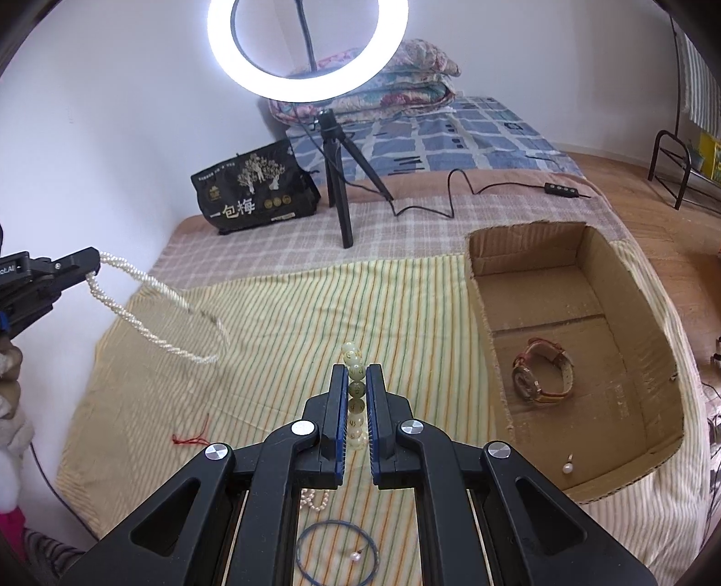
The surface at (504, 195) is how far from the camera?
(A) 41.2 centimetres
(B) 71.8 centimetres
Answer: (A)
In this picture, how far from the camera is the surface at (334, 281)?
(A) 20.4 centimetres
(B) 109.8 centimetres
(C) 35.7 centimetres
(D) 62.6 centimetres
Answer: (C)
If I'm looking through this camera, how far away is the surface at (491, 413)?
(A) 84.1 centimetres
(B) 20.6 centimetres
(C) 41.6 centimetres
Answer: (B)
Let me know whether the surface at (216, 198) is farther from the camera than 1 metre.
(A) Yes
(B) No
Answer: (B)
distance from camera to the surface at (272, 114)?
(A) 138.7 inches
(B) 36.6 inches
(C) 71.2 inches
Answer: (B)
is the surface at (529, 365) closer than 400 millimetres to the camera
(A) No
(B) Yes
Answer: (B)
